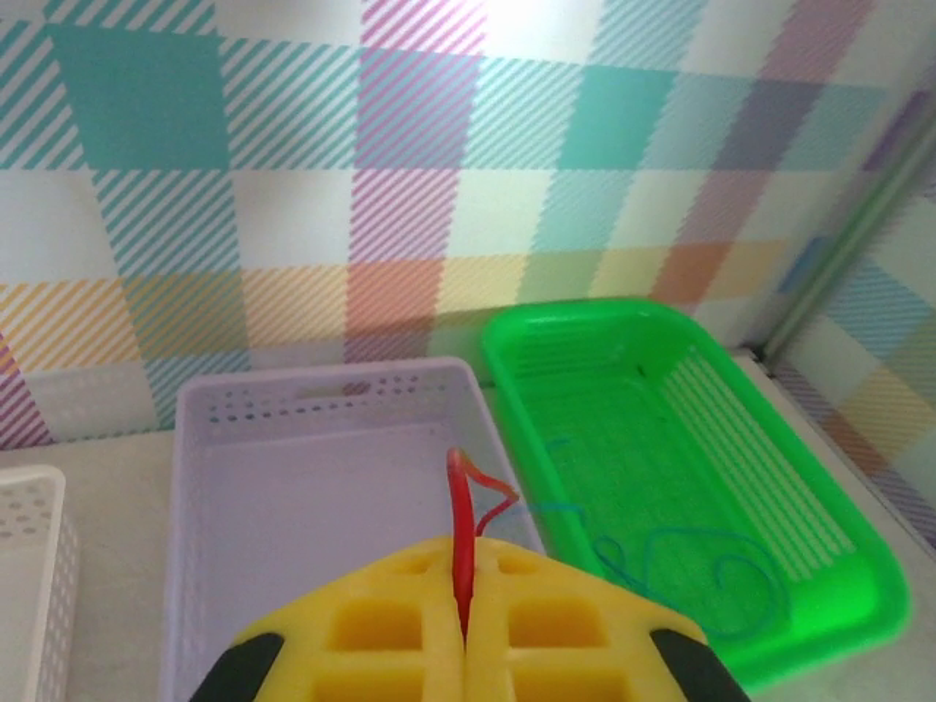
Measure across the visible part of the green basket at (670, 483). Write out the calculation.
Real size ≈ 37.9 cm
Edge pixels: (516, 307), (816, 663)
Apparent size = √((816 - 516)² + (663 - 307)²) = 466 px
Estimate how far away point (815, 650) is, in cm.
38.7
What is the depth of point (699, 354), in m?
0.620
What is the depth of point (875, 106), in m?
0.571
